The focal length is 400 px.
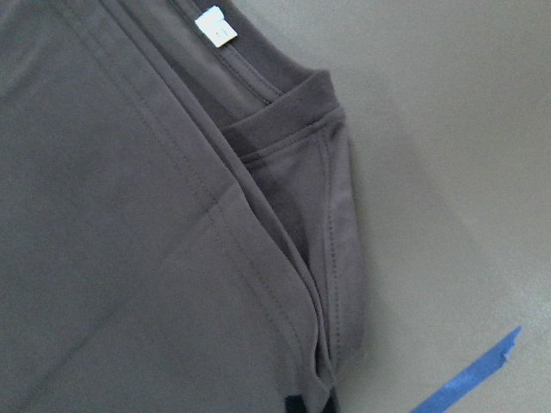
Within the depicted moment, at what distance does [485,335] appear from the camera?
0.629ft

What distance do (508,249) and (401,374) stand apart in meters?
0.079

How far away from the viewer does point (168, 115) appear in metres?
0.202

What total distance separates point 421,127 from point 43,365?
24.0cm

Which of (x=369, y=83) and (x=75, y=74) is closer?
(x=369, y=83)

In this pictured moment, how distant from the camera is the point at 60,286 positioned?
0.724 ft

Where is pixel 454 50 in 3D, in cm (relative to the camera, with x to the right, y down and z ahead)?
(8.5, -7.4, 19.0)

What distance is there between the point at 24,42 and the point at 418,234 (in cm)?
23.2

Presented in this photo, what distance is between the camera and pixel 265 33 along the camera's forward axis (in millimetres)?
197

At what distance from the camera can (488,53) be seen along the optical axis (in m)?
0.188

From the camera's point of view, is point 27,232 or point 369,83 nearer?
point 369,83

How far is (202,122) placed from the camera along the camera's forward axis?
19.9 cm

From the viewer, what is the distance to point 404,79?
0.630ft

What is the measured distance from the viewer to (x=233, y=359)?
194 millimetres

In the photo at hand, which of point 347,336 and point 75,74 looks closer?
point 347,336

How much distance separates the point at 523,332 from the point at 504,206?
0.202ft

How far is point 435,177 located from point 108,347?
192 millimetres

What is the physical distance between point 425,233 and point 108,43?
0.188 metres

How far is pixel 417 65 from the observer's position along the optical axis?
191 mm

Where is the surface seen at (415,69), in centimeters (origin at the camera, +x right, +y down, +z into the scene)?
(6.7, -6.5, 19.1)

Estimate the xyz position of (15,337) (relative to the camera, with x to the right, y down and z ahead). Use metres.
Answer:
(-0.148, 0.075, 0.225)
